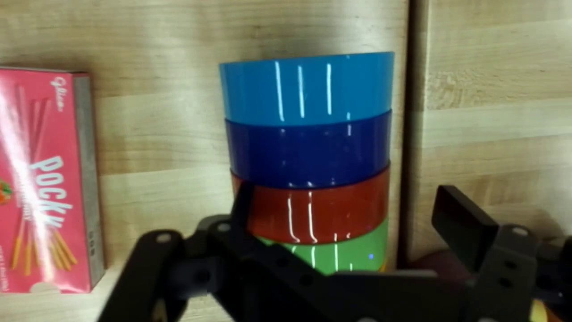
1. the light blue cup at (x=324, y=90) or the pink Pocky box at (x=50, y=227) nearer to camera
the light blue cup
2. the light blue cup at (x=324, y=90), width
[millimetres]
approx. 27 millimetres
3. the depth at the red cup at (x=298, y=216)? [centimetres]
approx. 15 centimetres
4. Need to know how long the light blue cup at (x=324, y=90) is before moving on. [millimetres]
approx. 78 millimetres
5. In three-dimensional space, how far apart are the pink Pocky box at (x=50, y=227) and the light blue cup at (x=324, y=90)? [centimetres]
approx. 20 centimetres
